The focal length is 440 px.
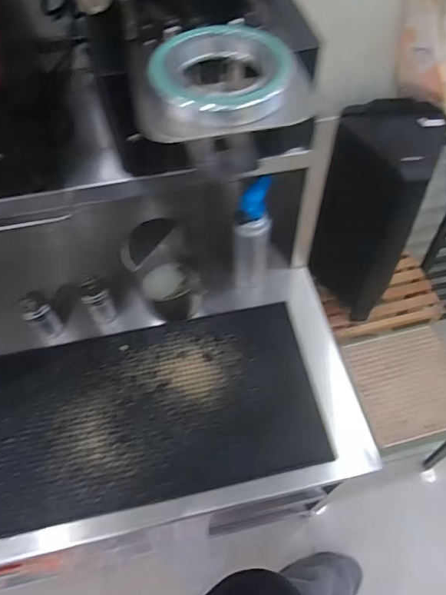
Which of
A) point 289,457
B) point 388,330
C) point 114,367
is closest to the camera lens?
point 289,457

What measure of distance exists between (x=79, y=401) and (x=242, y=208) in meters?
0.42

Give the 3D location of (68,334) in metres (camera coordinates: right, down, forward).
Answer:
(-0.294, 0.069, 0.846)

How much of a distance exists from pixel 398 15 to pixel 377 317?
28.12 inches

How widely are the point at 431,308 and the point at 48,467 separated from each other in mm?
1019

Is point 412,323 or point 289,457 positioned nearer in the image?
point 289,457

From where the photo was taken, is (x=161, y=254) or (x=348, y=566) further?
(x=348, y=566)

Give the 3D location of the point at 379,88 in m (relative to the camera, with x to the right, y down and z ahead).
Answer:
(0.338, -0.450, 0.910)

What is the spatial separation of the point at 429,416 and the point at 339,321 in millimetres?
325

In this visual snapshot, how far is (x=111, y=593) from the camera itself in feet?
4.04

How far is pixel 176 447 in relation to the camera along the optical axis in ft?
2.31

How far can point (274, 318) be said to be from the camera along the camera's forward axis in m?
0.82

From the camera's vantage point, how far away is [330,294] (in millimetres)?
1141

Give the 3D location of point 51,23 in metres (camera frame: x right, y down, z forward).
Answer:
(-0.267, -0.429, 0.679)

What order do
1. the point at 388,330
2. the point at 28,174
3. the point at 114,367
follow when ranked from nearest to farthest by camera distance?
1. the point at 28,174
2. the point at 114,367
3. the point at 388,330

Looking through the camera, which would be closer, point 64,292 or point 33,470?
point 33,470

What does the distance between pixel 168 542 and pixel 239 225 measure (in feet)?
1.92

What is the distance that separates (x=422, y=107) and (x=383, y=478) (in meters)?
1.16

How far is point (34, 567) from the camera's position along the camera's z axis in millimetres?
786

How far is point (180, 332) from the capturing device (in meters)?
0.81

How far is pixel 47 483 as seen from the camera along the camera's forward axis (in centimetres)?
68.3

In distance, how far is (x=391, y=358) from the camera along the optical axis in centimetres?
116.4

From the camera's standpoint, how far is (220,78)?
1.584ft
